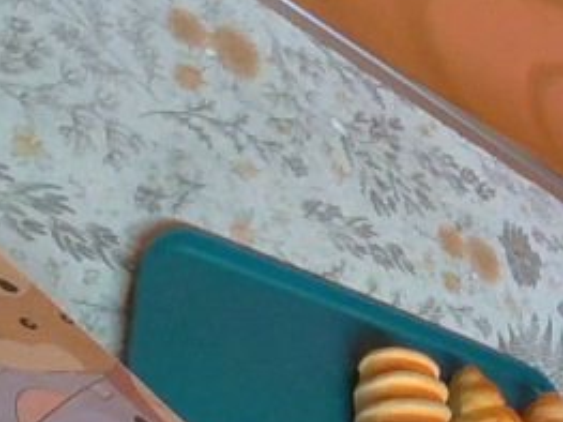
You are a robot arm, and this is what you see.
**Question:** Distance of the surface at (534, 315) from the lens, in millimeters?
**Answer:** Its depth is about 691 millimeters.

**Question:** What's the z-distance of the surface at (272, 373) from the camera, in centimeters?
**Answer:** Roughly 47.6 centimeters.

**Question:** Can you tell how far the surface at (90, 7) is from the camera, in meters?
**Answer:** Around 0.516 meters.

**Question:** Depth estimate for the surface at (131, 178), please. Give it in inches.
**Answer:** I'd estimate 18.8 inches.

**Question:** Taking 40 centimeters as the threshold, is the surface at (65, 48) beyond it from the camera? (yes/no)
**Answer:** Yes.

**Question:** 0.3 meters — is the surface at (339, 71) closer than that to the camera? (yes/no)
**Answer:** No.

